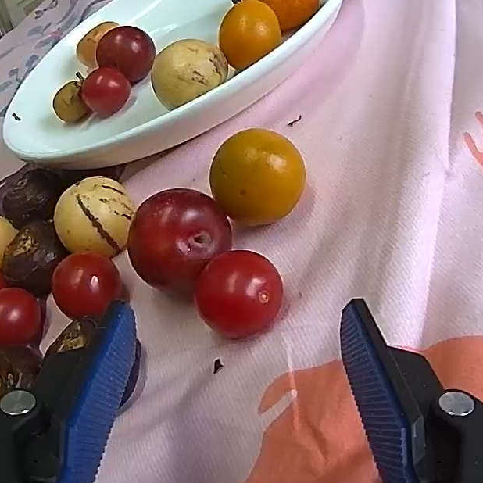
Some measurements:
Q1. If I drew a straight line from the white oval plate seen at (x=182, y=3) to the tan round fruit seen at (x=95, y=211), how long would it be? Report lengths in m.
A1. 0.25 m.

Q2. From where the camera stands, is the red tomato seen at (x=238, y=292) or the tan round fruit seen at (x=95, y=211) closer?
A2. The red tomato.

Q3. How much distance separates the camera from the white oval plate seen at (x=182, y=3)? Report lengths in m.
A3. 0.39 m.

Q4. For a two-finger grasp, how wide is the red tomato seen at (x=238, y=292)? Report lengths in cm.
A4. 3 cm.

